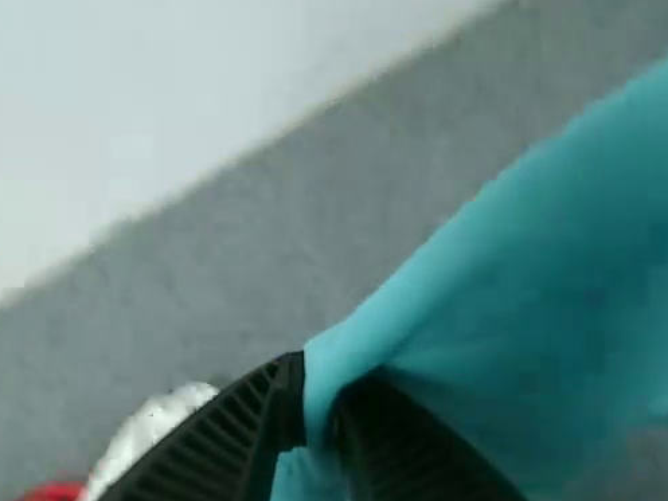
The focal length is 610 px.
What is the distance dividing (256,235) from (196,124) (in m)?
0.108

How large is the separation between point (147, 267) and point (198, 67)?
0.552 feet

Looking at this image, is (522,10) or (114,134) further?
(522,10)

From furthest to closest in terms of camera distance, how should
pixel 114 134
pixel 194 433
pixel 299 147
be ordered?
1. pixel 299 147
2. pixel 114 134
3. pixel 194 433

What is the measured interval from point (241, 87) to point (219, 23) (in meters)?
0.057

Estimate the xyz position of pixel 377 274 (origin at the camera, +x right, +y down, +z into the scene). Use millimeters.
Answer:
(31, 17, 434)

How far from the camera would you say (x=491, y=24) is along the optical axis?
540 millimetres

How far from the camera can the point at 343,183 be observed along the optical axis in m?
0.493

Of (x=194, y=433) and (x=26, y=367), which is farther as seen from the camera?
(x=26, y=367)

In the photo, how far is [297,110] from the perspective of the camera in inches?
21.61

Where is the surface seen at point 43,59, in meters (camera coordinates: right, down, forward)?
(-0.199, -0.131, 0.425)

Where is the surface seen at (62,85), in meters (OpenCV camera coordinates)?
(-0.194, -0.118, 0.443)

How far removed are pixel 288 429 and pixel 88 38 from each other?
0.391 meters

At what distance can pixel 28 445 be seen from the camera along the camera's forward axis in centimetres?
45.2

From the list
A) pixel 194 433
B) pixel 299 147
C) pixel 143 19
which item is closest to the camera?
pixel 194 433

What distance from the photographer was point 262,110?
0.534m

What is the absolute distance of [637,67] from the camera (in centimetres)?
46.0

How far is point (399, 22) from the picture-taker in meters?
0.534

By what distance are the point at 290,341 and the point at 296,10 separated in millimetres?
262

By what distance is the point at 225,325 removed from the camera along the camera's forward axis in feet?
1.489

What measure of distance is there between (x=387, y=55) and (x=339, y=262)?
214 millimetres

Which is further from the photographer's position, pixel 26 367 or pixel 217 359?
pixel 26 367

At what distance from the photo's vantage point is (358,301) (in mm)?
428
